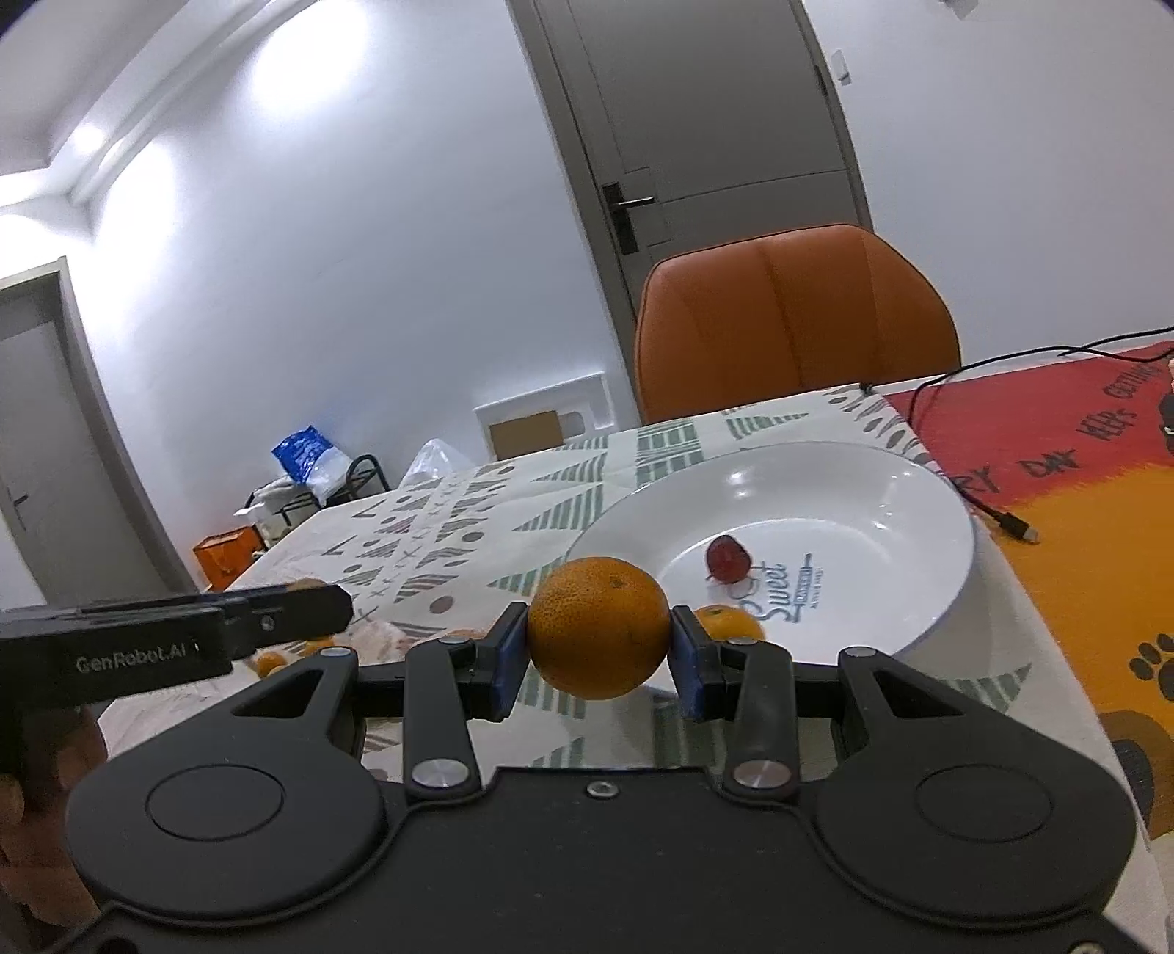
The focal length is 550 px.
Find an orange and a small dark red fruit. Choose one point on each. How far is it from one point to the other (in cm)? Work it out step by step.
Orange: at (596, 630), depth ~ 12.2 cm
Small dark red fruit: at (727, 561), depth ~ 27.8 cm
Gap across the image ~ 6.6 cm
Depth gap = 27.8 - 12.2 = 15.6 cm
Straight-line distance = sqrt(gap across the image**2 + depth gap**2) = sqrt(6.6**2 + 15.6**2) = 16.9 cm
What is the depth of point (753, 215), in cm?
148.7
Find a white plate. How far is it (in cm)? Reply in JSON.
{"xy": [858, 541], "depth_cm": 27.4}
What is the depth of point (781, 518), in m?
0.316
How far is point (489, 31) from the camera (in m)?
1.290
